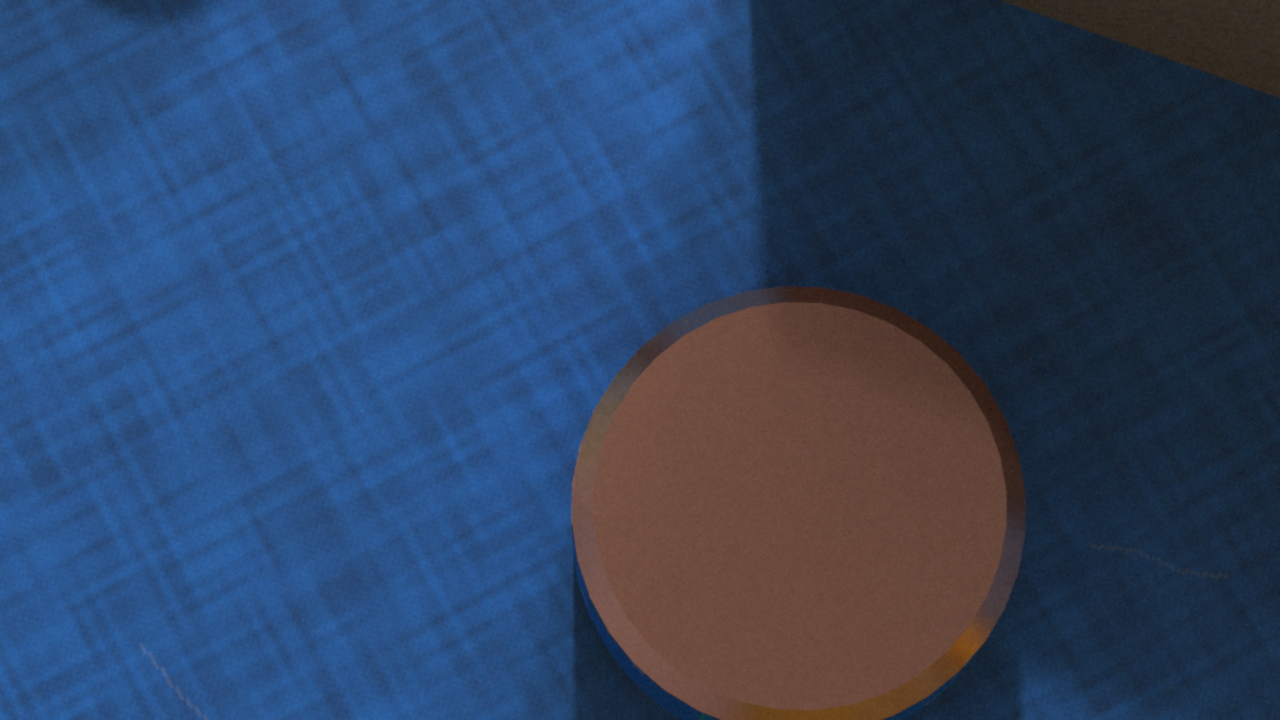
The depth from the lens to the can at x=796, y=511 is 66 cm.
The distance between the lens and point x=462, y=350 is 71 cm.
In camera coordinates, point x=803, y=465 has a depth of 67 cm.
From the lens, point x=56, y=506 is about 70 cm away.
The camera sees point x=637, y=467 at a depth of 66 cm.
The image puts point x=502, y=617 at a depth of 69 cm.
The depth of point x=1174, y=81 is 72 cm.
